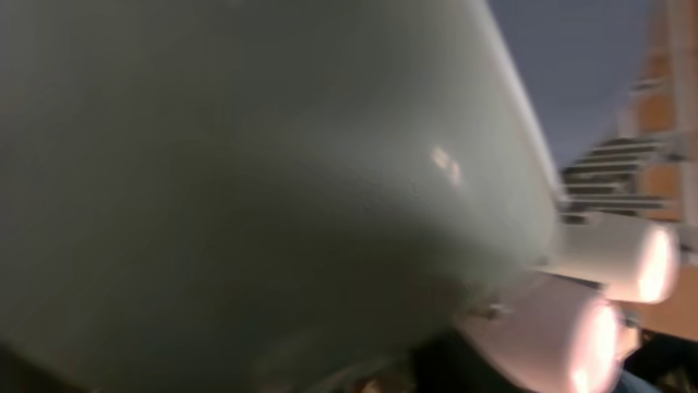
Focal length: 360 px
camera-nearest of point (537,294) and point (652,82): Point (537,294).
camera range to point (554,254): 271mm.
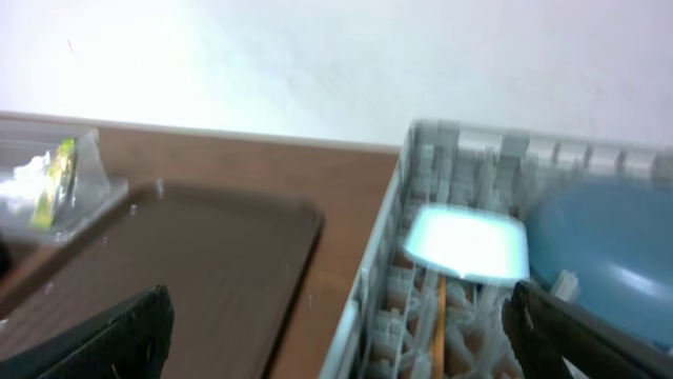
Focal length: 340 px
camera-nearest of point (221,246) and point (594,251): Point (594,251).
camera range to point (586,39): 483mm.
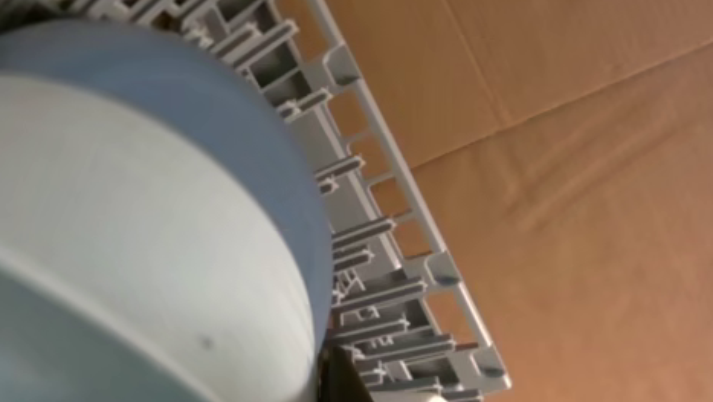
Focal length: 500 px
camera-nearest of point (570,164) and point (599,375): Point (570,164).
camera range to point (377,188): 450mm.
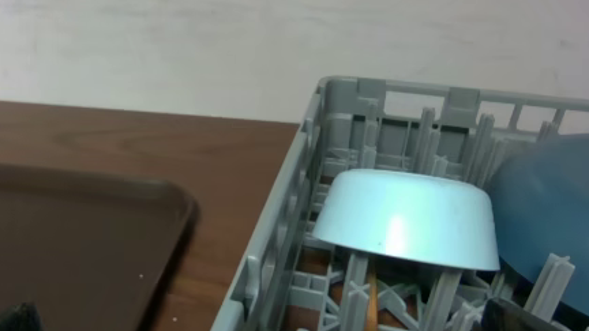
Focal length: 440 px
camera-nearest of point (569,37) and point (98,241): Point (98,241).
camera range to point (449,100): 457mm.
